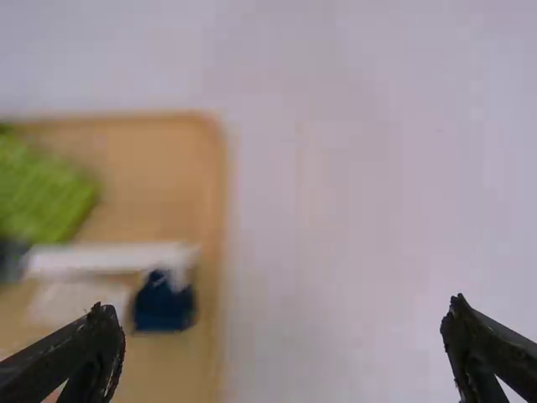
**Question:** Is the tan tray seen at (160,143) still farther away than 0.13m along the line the tool tip is pointing?
**Answer:** Yes.

**Question:** Based on this wrist cam shot, is the tan tray seen at (160,143) left of where the TCP is now?
**Answer:** Yes.

